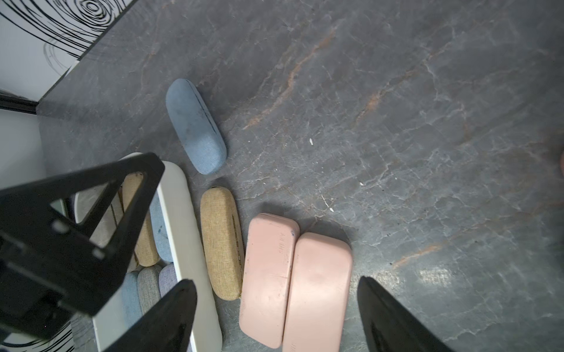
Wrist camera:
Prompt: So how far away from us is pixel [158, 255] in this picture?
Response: 0.357 meters

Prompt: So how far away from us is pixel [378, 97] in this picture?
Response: 0.240 meters

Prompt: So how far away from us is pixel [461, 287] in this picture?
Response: 0.215 meters

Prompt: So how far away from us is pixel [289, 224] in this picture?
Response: 0.263 meters

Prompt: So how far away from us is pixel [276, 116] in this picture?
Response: 0.290 meters

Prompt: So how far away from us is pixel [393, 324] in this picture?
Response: 0.071 meters

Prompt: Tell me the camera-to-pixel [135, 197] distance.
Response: 0.136 meters

